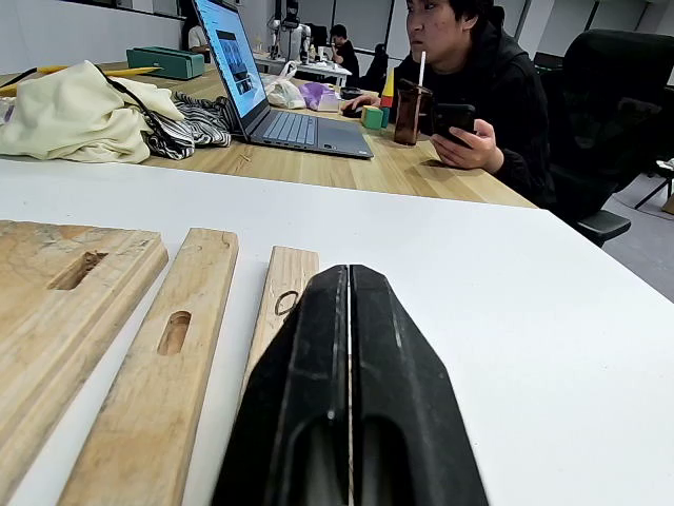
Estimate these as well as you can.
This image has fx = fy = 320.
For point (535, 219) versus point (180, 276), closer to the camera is point (180, 276).
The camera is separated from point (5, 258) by 0.20 m.
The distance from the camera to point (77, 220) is 0.28 m.
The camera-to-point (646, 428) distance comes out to 0.19 m.
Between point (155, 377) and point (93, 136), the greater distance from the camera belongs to point (93, 136).
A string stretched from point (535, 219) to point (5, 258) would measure 0.58 m.
